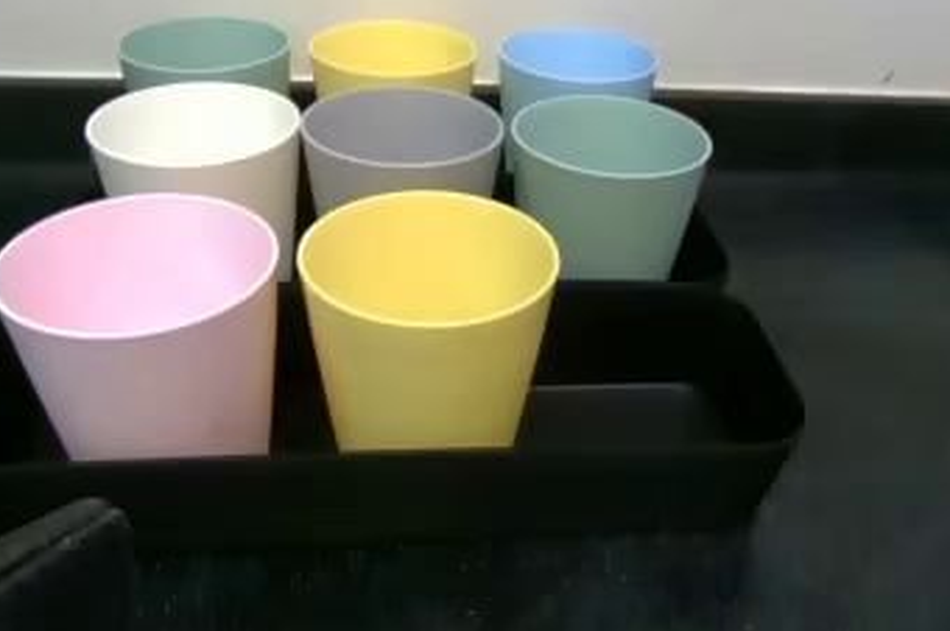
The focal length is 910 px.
The z-distance from the camera to the green cup at 582,143 is 37.0 centimeters.
The z-distance from the camera to the pink cup at 129,283 is 27.4 centimeters.
The z-distance from the camera to the yellow cup at 428,263 is 29.5 centimeters.
The z-distance from the camera to the black tray at 663,414 is 34.0 centimeters.
The estimated width of the pink cup at 129,283 is 6.7 centimeters.
The yellow cup at 428,263 has a width of 6.4 centimeters.
The real-world width of the green cup at 582,143 is close to 6.5 centimeters.
